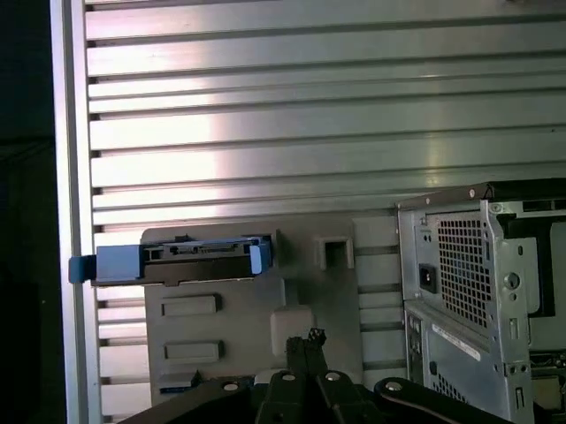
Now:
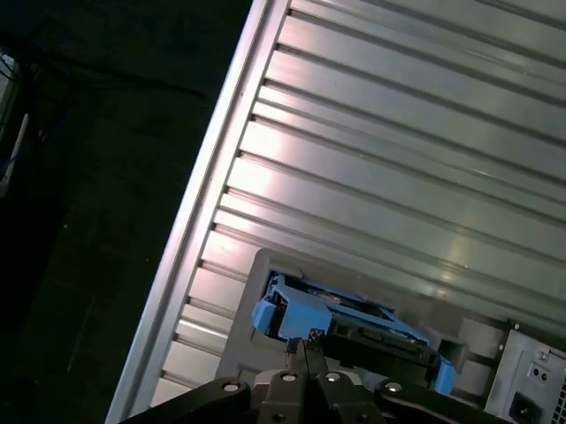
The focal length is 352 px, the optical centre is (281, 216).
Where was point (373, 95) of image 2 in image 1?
[193, 52]
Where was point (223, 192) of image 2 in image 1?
[93, 194]
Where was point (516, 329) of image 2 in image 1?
[401, 209]
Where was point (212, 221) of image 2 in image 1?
[93, 224]
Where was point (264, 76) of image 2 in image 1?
[88, 75]
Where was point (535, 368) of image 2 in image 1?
[424, 235]
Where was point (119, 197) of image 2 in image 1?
hidden
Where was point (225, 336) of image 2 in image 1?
[145, 323]
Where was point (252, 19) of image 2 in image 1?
[56, 28]
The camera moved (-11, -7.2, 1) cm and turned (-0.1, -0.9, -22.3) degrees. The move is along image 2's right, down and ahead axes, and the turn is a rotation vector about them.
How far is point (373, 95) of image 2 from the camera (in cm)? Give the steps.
Same point in image 1: (193, 52)
Lens distortion: small
Corrected for the turn = (193, 52) rotated by (0.1, 0.9, 22.3) degrees = (267, 32)
Disparity in x = 267 − 373 = -106 px
Pixels from centre = 267 − 281 = -14 px
Depth = (focal length × move right − pixels from centre × move ahead) ÷ disparity = (352 × (-11) − (-14) × 1) ÷ (-106) = (-3872 − (-14)) ÷ (-106) = -3858 ÷ (-106) = 36.4 cm
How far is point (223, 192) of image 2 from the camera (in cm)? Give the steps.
Same point in image 1: (93, 194)
Lens distortion: small
Corrected for the turn = (93, 194) rotated by (0.1, 0.9, 22.3) degrees = (122, 125)
Disparity in x = 122 − 223 = -101 px
Pixels from centre = 122 − 281 = -159 px
Depth = (focal length × move right − pixels from centre × move ahead) ÷ disparity = (352 × (-11) − (-159) × 1) ÷ (-101) = (-3872 − (-159)) ÷ (-101) = -3713 ÷ (-101) = 36.8 cm
